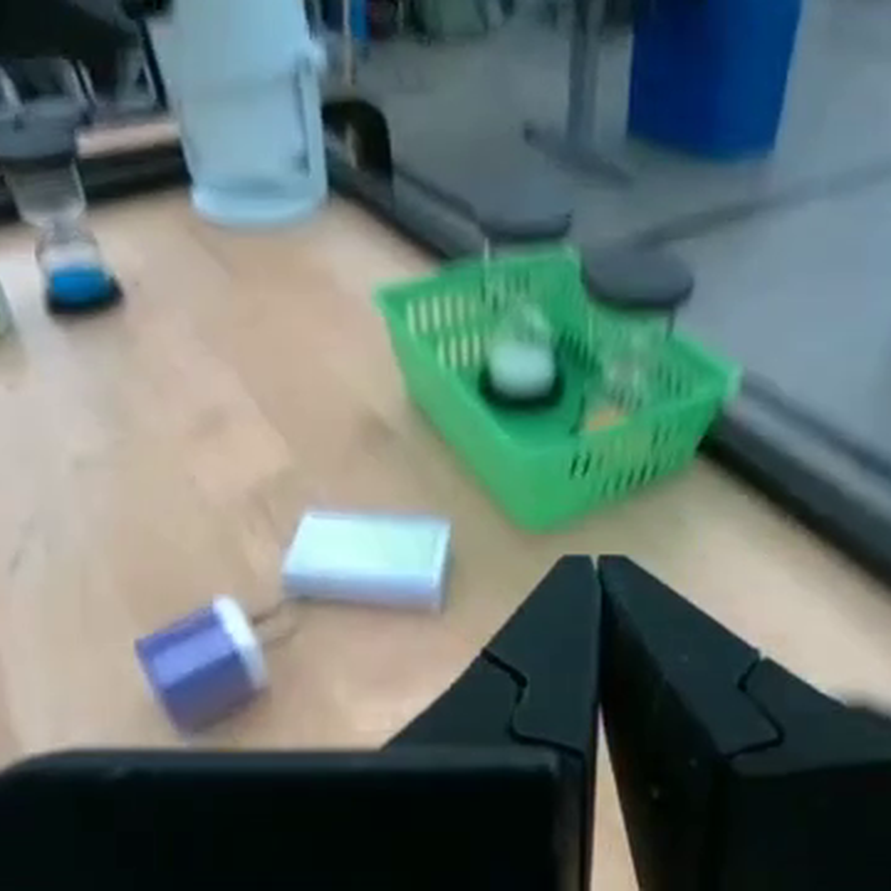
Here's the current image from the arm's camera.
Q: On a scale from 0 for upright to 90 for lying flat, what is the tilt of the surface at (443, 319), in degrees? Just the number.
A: 12
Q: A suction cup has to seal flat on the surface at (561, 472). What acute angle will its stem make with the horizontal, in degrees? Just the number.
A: 10
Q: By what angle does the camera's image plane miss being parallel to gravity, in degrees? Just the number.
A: 39
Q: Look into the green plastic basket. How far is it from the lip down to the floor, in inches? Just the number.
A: 2.2
